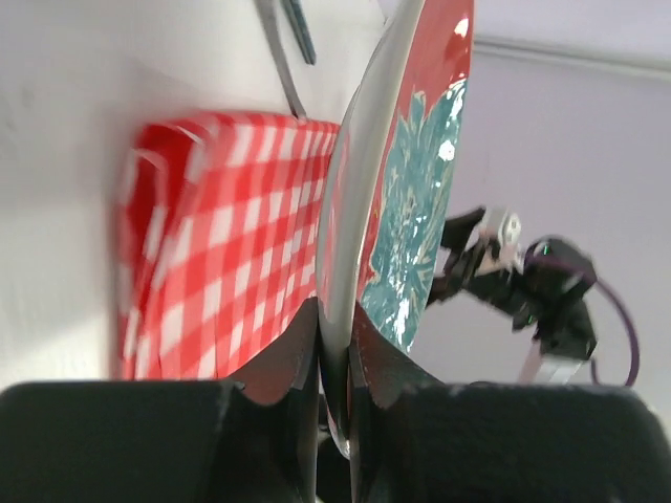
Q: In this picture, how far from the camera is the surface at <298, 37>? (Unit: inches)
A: 15.8 in, roughly.
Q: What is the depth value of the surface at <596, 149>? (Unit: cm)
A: It's 85.6 cm away.
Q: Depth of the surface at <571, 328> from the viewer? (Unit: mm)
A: It's 500 mm away.
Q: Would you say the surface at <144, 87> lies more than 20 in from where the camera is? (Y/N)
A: N
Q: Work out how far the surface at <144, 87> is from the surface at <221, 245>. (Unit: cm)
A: That's roughly 14.1 cm.
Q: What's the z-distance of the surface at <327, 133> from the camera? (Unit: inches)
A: The camera is 21.5 in from the surface at <327, 133>.
